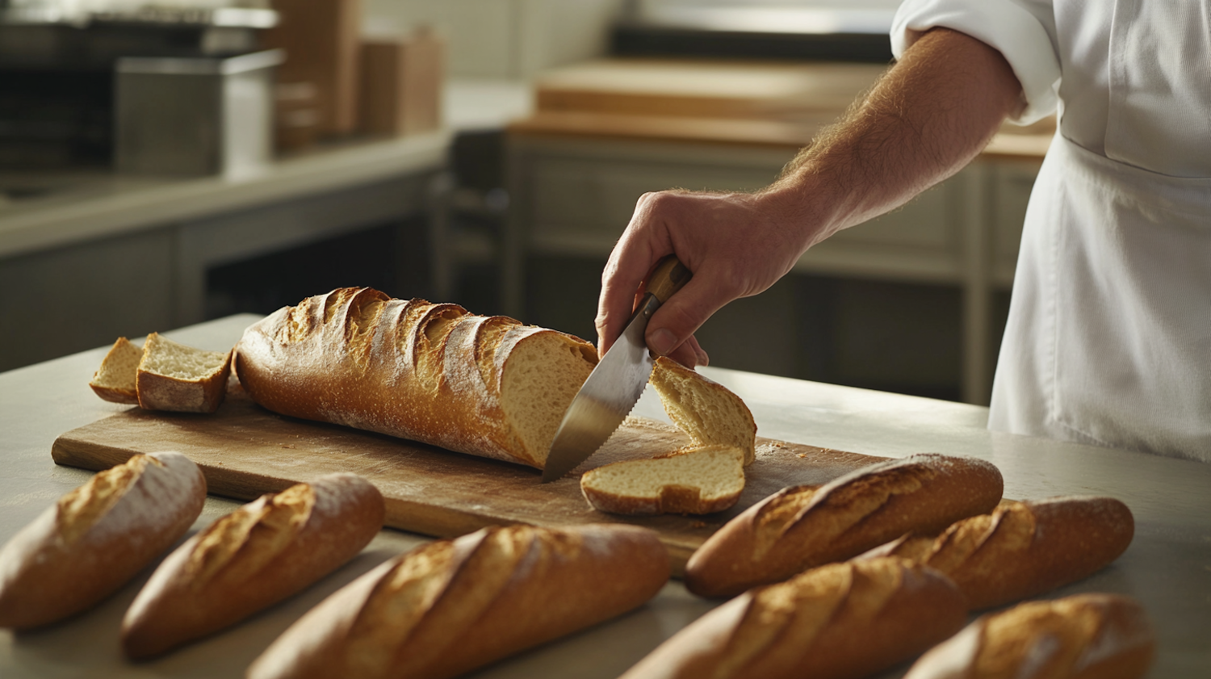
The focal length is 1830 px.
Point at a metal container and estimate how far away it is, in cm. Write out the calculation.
Location: (195, 114)
Edges: (115, 123), (273, 106)
Size in the image = √((273 − 115)² + (123 − 106)²) = 159 px
Physical size ≈ 20.1 cm
Depth = focal length × physical size ÷ size in the image = 1830 × 20.1 ÷ 159 = 231.3 cm
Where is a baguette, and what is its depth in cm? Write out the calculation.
Location: (469, 601)
Edges: (251, 667), (665, 551)
Size in the image = √((665 − 251)² + (667 − 551)²) = 430 px
Physical size ≈ 23.5 cm
Depth = focal length × physical size ÷ size in the image = 1830 × 23.5 ÷ 430 = 100.0 cm
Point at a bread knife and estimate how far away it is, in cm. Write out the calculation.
Location: (613, 379)
Edges: (550, 480), (678, 261)
Size in the image = √((678 − 550)² + (480 − 261)²) = 254 px
Physical size ≈ 17.8 cm
Depth = focal length × physical size ÷ size in the image = 1830 × 17.8 ÷ 254 = 128.2 cm
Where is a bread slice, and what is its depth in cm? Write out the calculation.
Location: (668, 483)
Edges: (581, 492), (743, 473)
Size in the image = √((743 − 581)² + (492 − 473)²) = 163 px
Physical size ≈ 10.7 cm
Depth = focal length × physical size ÷ size in the image = 1830 × 10.7 ÷ 163 = 120.1 cm
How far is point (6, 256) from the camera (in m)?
1.97
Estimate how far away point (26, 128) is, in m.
2.32
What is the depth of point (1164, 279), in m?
1.41
